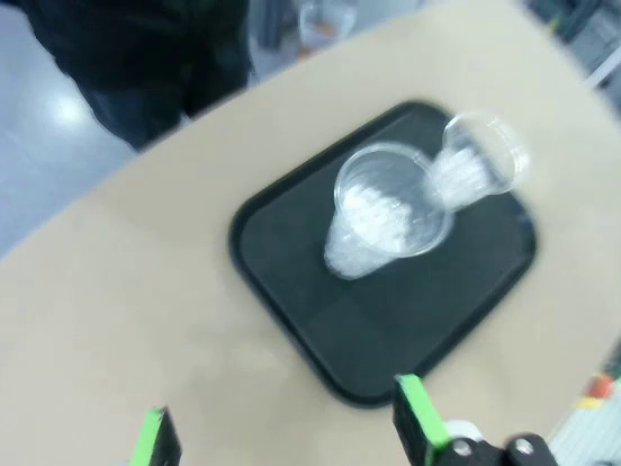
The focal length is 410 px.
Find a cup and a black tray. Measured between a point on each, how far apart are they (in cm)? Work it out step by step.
Cup: pixel (390, 216), depth ~ 32.1 cm
Black tray: pixel (386, 323), depth ~ 42.6 cm
Gap in the image plane ~ 10.3 cm
Depth gap = 42.6 - 32.1 = 10.5 cm
Distance = sqrt(gap in the image plane**2 + depth gap**2) = sqrt(10.3**2 + 10.5**2) = 14.7 cm
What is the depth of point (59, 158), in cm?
142.1
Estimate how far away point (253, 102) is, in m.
0.475
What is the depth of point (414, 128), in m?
0.478
